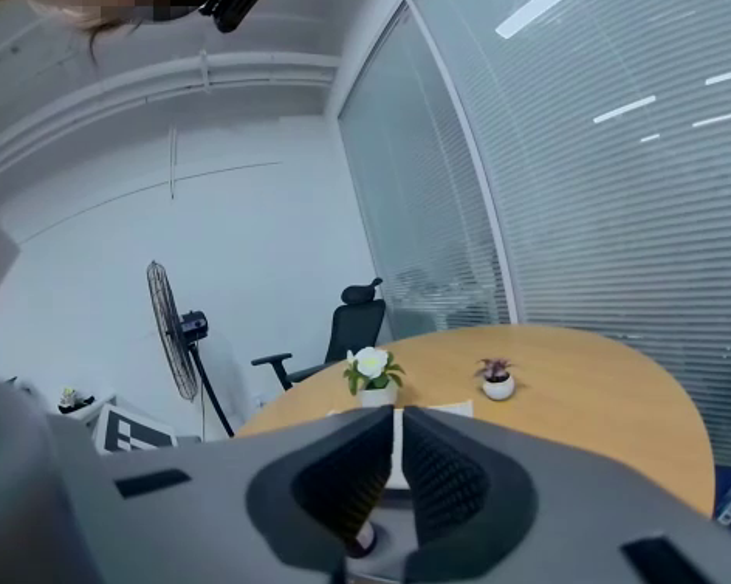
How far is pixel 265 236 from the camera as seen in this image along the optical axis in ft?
5.621

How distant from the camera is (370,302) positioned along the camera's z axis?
139.9 centimetres

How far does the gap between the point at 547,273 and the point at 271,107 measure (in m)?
2.459

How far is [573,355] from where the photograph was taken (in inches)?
16.62

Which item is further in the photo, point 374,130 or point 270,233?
point 270,233

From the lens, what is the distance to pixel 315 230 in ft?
5.962

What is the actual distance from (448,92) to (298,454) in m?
1.156

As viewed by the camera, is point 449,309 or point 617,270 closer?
point 617,270

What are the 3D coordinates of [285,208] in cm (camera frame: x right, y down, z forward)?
(-63.3, -64.5, 176.3)

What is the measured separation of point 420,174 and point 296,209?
1097 millimetres

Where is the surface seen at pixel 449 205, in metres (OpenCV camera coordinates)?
(0.360, -0.382, 0.938)

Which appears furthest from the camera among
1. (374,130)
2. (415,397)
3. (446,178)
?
(374,130)

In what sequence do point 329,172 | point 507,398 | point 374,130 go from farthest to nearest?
point 329,172
point 374,130
point 507,398

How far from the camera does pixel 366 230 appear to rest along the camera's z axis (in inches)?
68.72

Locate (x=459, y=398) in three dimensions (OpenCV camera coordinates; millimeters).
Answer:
(197, 234, 453)

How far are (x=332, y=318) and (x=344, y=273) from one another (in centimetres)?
36.3

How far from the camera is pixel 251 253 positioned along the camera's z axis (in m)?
1.680

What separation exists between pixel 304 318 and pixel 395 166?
4.024ft

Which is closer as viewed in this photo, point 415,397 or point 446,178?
point 415,397

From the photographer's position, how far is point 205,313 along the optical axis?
5.143 feet

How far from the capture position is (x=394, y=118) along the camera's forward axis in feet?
3.611

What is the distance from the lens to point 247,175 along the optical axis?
5.536 feet

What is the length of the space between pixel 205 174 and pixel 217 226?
0.459 meters
